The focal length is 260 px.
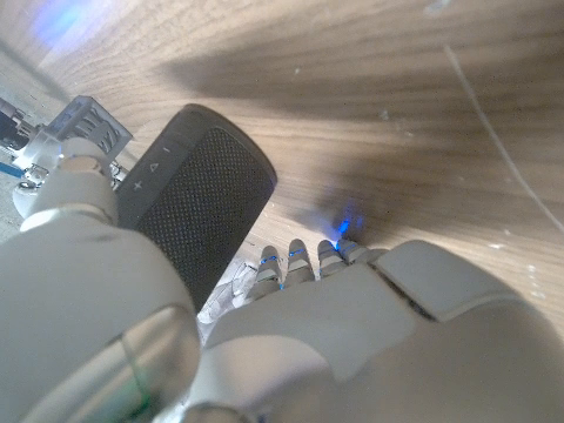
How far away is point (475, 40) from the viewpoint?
0.059m

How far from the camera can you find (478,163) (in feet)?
0.273

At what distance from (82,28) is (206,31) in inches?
4.74

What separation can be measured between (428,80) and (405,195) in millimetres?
54

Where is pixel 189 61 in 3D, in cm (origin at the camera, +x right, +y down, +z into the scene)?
(-4.5, -6.6, 12.9)

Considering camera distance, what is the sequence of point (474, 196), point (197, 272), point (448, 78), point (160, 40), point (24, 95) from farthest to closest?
point (24, 95), point (197, 272), point (160, 40), point (474, 196), point (448, 78)

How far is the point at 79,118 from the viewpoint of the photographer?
288 mm

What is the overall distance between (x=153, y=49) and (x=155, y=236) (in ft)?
0.297

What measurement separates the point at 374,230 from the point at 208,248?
10.1 cm

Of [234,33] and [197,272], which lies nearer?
[234,33]

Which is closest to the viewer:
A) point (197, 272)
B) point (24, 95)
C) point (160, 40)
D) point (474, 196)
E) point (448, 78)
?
point (448, 78)

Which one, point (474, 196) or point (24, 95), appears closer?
point (474, 196)

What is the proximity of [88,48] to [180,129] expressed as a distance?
108 mm

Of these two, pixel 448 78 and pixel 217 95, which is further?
pixel 217 95

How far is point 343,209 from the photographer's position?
0.538 ft

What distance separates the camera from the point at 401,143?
0.095 metres

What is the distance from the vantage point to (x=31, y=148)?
13.03 inches

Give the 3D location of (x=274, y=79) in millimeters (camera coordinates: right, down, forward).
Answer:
(-3, -48, 106)

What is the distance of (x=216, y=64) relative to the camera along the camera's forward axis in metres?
0.119

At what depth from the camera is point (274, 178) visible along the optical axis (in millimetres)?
176

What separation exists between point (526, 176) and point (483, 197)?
0.016m

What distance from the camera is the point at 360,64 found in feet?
0.260

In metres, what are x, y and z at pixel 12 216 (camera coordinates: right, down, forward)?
(-0.752, 0.014, 0.745)
